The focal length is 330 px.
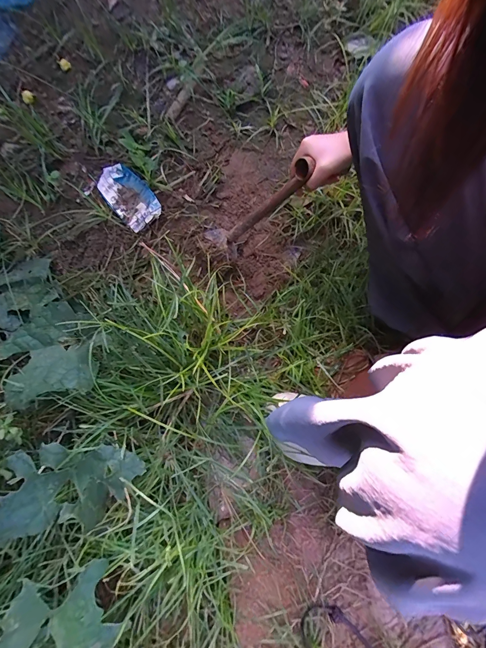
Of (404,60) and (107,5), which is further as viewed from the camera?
(107,5)

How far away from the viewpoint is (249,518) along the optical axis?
20.02 inches

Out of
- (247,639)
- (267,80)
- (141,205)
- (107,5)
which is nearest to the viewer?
(247,639)

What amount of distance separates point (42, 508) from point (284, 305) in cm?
47.1

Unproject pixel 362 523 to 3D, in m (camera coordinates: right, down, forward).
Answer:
(0.062, 0.103, 0.171)

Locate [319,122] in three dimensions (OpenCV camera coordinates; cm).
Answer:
(15.9, -42.0, 68.9)

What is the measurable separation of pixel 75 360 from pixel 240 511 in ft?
1.137

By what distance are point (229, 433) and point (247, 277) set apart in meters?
0.294

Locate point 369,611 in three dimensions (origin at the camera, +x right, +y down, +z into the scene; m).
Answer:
(0.188, 0.428, 0.491)

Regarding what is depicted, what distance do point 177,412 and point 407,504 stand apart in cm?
42.5

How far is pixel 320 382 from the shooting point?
56.4 centimetres

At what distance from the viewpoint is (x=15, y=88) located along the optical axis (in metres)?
0.838

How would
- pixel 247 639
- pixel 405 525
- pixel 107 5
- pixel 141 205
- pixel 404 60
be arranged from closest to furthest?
1. pixel 405 525
2. pixel 404 60
3. pixel 247 639
4. pixel 141 205
5. pixel 107 5

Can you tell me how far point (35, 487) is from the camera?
436mm

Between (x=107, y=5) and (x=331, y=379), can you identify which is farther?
(x=107, y=5)

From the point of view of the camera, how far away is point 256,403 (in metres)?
0.475

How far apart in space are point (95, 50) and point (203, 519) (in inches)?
40.69

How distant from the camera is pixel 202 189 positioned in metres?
0.674

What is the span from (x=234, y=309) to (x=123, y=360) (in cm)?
21.8

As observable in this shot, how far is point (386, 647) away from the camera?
1.562ft

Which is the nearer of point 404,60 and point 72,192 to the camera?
point 404,60

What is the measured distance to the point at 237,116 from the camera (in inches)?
29.27

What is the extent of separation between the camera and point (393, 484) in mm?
139
